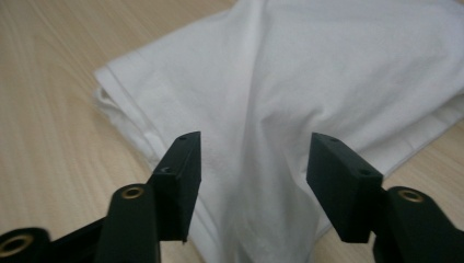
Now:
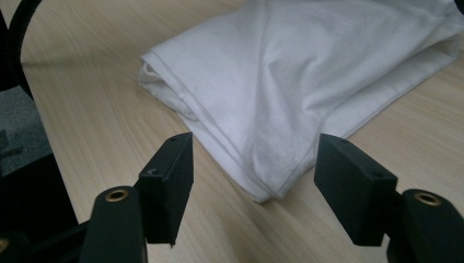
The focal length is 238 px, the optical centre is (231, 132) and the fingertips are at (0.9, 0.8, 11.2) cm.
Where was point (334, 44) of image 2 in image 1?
[346, 93]
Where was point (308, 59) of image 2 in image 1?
[312, 111]
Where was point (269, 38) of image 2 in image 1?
[265, 75]
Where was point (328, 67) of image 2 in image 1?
[336, 122]
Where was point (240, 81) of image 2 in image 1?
[223, 125]
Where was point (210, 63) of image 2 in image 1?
[186, 94]
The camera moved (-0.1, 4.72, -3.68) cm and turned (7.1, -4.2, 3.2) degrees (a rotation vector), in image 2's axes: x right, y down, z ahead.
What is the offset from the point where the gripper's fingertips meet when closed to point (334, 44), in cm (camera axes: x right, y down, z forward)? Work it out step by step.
In image 1: (346, 93)
Lens distortion: small
Without the rotation = (346, 93) rotated by (-7.1, 4.2, -3.2) degrees = (365, 115)
Disparity in y = 115 - 44 = 71 px
Pixels from centre = 115 - 132 = -17 px
Depth = (focal length * move down - pixels from centre * move ahead) / disparity = (238 * 4.72 - (-17) * (-3.68)) / 71 = (1123.36 - 62.56) / 71 = 1060.8 / 71 = 14.9 cm
Right of the camera = (x - centre x) * depth / focal length = (334 - 231) * 14.9 / 238 = 6.4 cm
Down from the camera = (y - centre y) * depth / focal length = (44 - 132) * 14.9 / 238 = -5.5 cm
From the fingertips = (right, down, depth) - fingertips = (6.4, -5.5, 14.9) - (0.9, 0.8, 11.2) = (5.5, -6.3, 3.7) cm
Would the fingertips close on that exact spot? no
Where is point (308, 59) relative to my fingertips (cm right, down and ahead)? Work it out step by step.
In image 1: (312, 111)
Lens distortion: small
Without the rotation = (312, 111) rotated by (-7.1, 4.2, -3.2) degrees = (331, 135)
Disparity in y = 135 - 59 = 76 px
Pixels from centre = 135 - 132 = 3 px
Depth = (focal length * move down - pixels from centre * move ahead) / disparity = (238 * 4.72 - 3 * (-3.68)) / 76 = (1123.36 - (-11.04)) / 76 = 1134.4 / 76 = 14.9 cm
Right of the camera = (x - centre x) * depth / focal length = (308 - 231) * 14.9 / 238 = 4.8 cm
Down from the camera = (y - centre y) * depth / focal length = (59 - 132) * 14.9 / 238 = -4.6 cm
From the fingertips = (right, down, depth) - fingertips = (4.8, -4.6, 14.9) - (0.9, 0.8, 11.2) = (3.9, -5.4, 3.7) cm
Would the fingertips close on that exact spot? no
